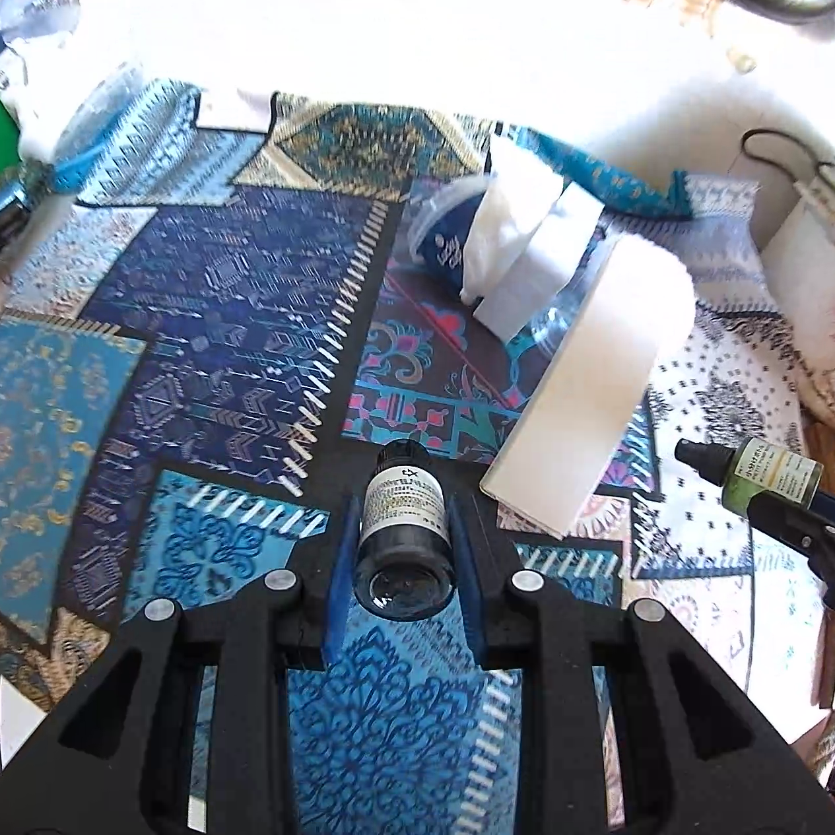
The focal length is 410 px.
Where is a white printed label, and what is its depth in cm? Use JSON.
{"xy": [402, 494], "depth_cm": 11.1}
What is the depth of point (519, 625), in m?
0.068
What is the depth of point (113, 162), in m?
0.276
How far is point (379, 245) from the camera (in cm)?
28.1
